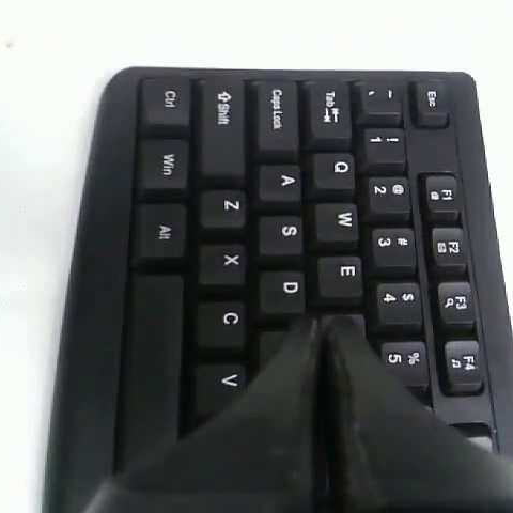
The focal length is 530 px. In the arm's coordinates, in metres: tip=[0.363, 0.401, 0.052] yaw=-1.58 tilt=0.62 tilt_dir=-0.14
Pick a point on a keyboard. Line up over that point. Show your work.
Keyboard: pixel (254, 200)
Going straight down, the gripper lands at: (299, 380)
Error right in the picture ≈ -0.018 m
Error up in the picture ≈ 0.059 m
Picture right, in the arm's axes = (cos(yaw), sin(yaw)) = (cos(-1.58), sin(-1.58)) = (-0.009, -1.000)
Picture up, in the arm's axes = (-sin(yaw), cos(yaw)) = (1.000, -0.009)
Move = error right × picture right + error up × picture up = -0.018 × (-0.009, -1.000) + 0.059 × (1.000, -0.009) = (0.059, 0.017) m
Target = tip + move = (0.363, 0.401) + (0.059, 0.017) = (0.422, 0.418) m
Distance to move = √(0.059² + 0.017²) = 0.061 m
Lined up to begin with (within 0.02 m)? 0.061 ≥ 0.02, so no
